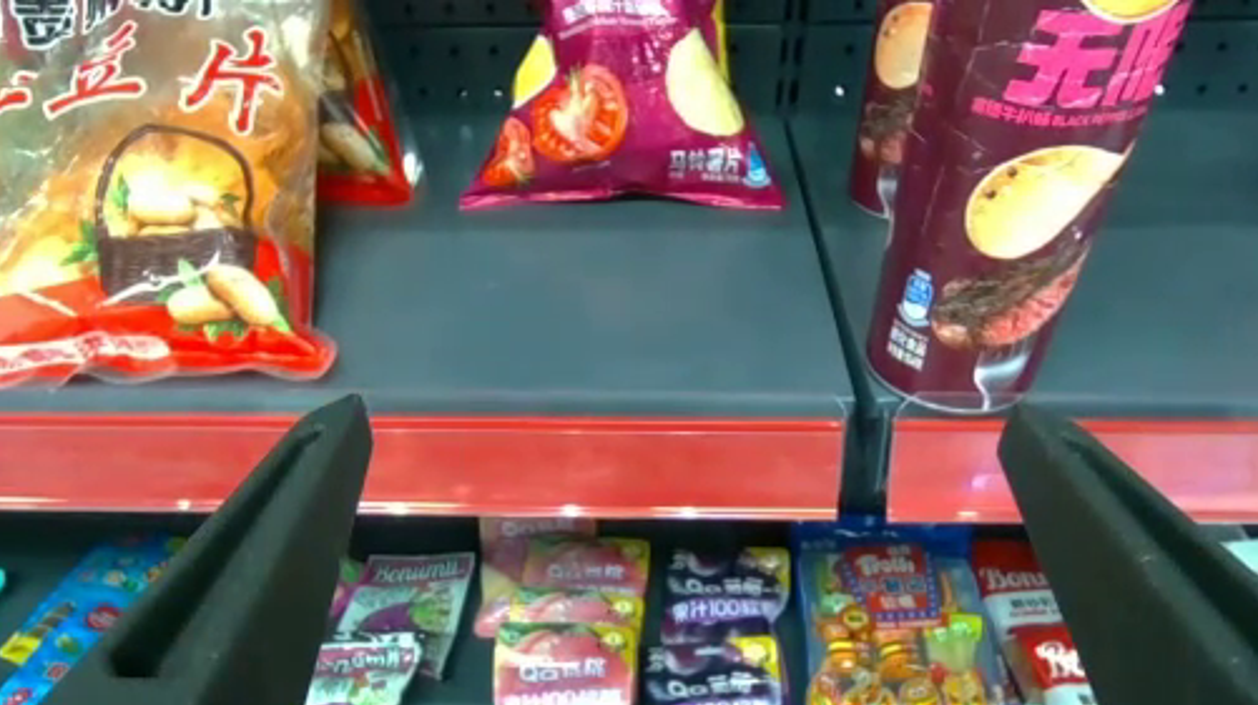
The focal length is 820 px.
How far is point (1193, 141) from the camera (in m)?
0.466
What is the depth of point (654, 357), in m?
0.329
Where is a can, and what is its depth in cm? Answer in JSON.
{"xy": [1045, 66], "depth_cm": 22.4}
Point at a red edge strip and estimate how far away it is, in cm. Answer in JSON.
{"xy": [1246, 472], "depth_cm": 29.3}
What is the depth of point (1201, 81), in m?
0.499
